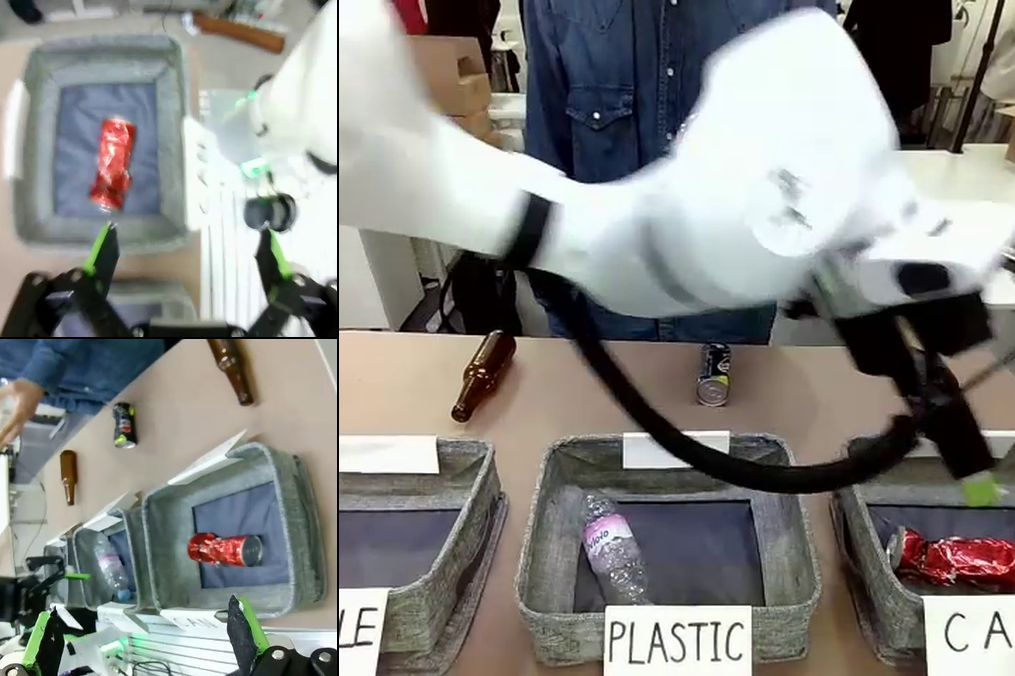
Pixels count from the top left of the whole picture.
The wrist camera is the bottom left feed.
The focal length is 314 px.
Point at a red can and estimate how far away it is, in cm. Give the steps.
Pixel: (225, 548)
Edge pixels: (224, 564), (225, 538)
Apparent span = sqrt((225 - 224)^2 + (564 - 538)^2) = 26 px
Physical span: about 4.3 cm
Depth = focal length * physical span / apparent span = 314 * 4.3 / 26 = 51.9 cm
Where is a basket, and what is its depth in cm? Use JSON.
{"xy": [308, 534], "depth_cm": 36.4}
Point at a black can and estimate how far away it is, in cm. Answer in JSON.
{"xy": [125, 422], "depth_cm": 73.5}
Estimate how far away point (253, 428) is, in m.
0.477
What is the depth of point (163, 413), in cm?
66.4
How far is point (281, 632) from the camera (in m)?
0.467
